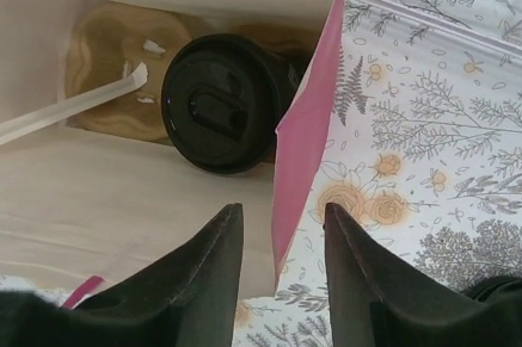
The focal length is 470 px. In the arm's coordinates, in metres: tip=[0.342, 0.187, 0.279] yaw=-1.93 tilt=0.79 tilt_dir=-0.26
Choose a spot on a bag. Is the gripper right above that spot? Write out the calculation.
Bag: at (65, 205)
Where the gripper would land: (318, 150)
Offset right in the picture ≈ -0.117 m
Offset up in the picture ≈ -0.014 m
Picture right, in the arm's axes = (cos(yaw), sin(yaw)) = (cos(-1.93), sin(-1.93)) = (-0.352, -0.936)
Picture up, in the arm's axes = (-sin(yaw), cos(yaw)) = (0.936, -0.352)
Move = offset right · picture right + offset up · picture up = -0.117 · (-0.352, -0.936) + (-0.014) · (0.936, -0.352) = (0.028, 0.114) m
Goal = tip + move = (0.342, 0.187) + (0.028, 0.114) = (0.370, 0.301) m
Distance to move = √(0.028² + 0.114²) = 0.117 m
Lined up (within 0.02 m)? 0.117 ≥ 0.02, so no
